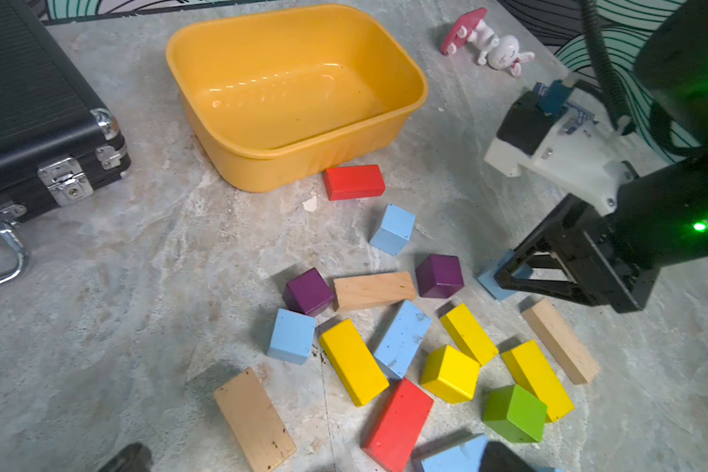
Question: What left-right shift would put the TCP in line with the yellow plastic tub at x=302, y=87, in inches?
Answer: left by 0.6 inches

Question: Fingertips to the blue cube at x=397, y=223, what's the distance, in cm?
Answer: about 24.5 centimetres

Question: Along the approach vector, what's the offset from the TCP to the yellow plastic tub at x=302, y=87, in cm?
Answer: about 38.7 centimetres

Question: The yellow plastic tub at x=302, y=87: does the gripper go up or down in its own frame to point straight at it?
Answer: up

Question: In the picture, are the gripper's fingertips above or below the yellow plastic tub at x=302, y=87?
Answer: below

